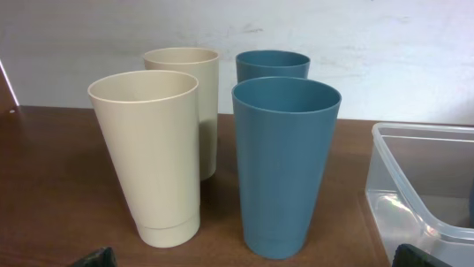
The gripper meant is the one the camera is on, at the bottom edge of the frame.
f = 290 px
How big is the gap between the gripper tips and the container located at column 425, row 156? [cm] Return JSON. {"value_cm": 34.6}
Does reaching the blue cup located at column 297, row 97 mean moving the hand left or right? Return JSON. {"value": "right"}
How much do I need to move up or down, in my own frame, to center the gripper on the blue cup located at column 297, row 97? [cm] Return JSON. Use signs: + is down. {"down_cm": -0.4}
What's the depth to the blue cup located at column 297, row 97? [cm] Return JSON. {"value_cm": 27.6}
